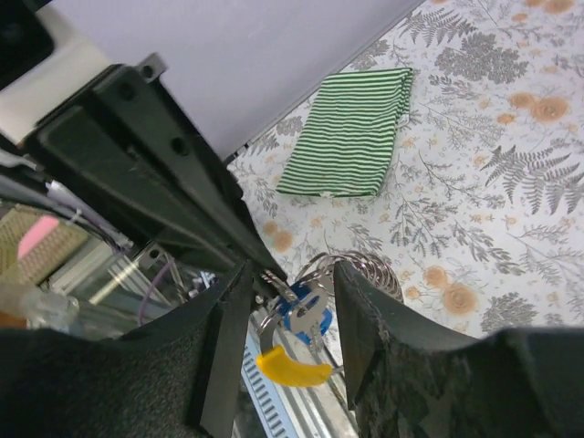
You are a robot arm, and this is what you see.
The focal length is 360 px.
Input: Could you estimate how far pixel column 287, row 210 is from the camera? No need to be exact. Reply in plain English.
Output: Pixel column 287, row 210 is at a depth of 64 cm.
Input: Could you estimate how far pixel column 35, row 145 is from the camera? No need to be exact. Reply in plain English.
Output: Pixel column 35, row 145 is at a depth of 15 cm.
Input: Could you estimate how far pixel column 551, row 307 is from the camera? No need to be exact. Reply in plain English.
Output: Pixel column 551, row 307 is at a depth of 41 cm.
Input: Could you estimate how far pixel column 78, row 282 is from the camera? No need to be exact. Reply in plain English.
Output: Pixel column 78, row 282 is at a depth of 83 cm.
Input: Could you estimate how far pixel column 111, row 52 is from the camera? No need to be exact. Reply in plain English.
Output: Pixel column 111, row 52 is at a depth of 60 cm.
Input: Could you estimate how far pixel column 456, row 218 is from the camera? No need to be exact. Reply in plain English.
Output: Pixel column 456, row 218 is at a depth of 50 cm.
